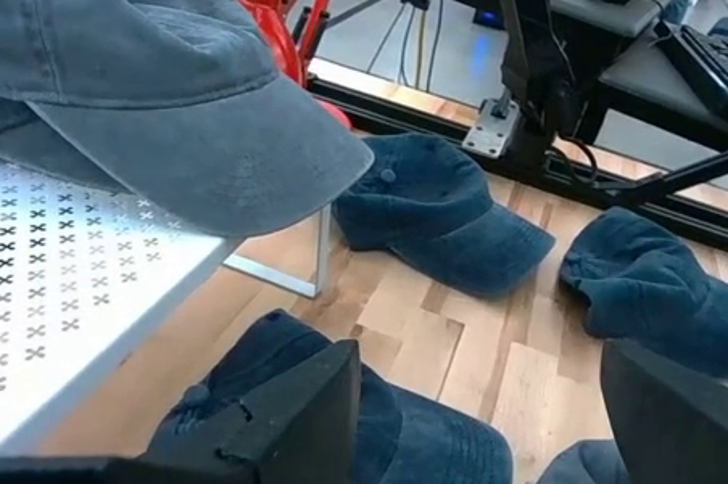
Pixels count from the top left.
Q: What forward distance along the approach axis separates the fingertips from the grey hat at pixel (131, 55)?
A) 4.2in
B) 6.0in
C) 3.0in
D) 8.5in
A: B
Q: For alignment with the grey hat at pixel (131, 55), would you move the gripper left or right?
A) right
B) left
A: B
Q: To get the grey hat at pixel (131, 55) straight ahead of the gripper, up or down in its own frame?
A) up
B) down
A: A
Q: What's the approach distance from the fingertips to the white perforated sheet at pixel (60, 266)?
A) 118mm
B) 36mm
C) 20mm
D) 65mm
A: A
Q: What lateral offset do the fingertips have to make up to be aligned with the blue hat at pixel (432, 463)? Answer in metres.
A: Left by 0.012m
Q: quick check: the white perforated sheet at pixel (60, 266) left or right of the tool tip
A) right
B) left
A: B
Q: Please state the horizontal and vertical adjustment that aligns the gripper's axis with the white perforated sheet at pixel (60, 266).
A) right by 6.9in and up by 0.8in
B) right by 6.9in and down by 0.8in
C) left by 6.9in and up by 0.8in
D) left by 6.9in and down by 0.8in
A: D
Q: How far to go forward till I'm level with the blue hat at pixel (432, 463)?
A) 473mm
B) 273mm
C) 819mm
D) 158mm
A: D
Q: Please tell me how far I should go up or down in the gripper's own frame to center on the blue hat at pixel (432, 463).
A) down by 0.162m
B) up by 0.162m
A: A
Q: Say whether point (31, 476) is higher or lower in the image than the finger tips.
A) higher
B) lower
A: B
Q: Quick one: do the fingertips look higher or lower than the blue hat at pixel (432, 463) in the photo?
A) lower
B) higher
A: B
